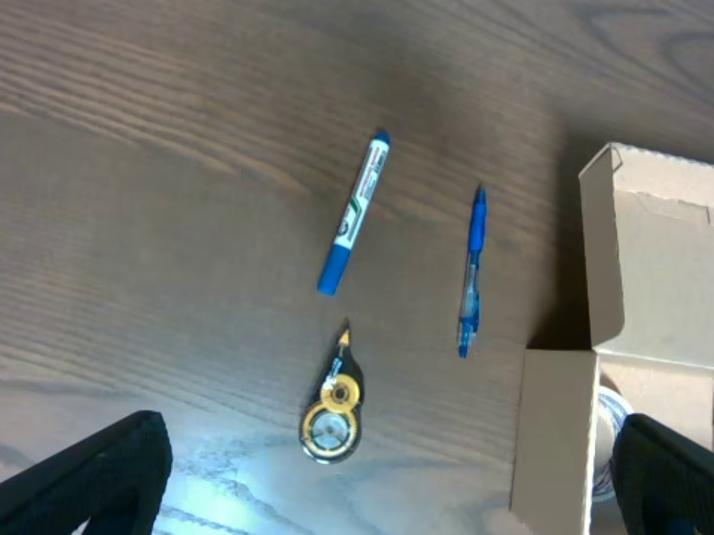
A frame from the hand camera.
Nearer to camera: the spot at pixel (24, 483), or the spot at pixel (451, 290)?
=> The spot at pixel (24, 483) is in front.
distance from camera to the spot at pixel (513, 135)?
=> It's 42.4 centimeters away.
Depth estimate for the spot at pixel (594, 357), please.
=> Roughly 30.8 centimeters from the viewpoint.
Looking at this photo, what's the depth of the spot at pixel (301, 266)?
=> 38.6 centimeters or so.
Checking: how far is the spot at pixel (188, 219) from my camera right now?
=> Its depth is about 38.1 centimeters.
